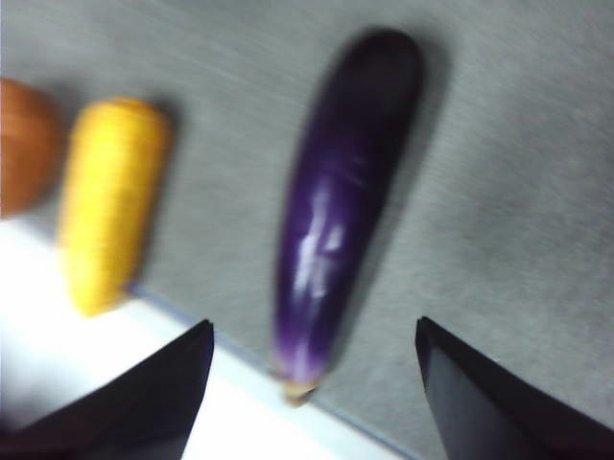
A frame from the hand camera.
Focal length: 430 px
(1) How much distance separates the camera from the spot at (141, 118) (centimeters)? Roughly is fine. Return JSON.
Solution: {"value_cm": 23}
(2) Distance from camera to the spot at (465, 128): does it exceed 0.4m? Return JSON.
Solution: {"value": false}
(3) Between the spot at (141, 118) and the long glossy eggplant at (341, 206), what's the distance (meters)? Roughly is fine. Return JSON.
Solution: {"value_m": 0.12}
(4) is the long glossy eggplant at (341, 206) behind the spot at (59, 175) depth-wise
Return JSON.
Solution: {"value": false}
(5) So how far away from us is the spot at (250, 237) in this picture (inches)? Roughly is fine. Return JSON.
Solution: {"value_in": 10}
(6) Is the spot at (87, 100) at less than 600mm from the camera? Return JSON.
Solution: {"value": true}
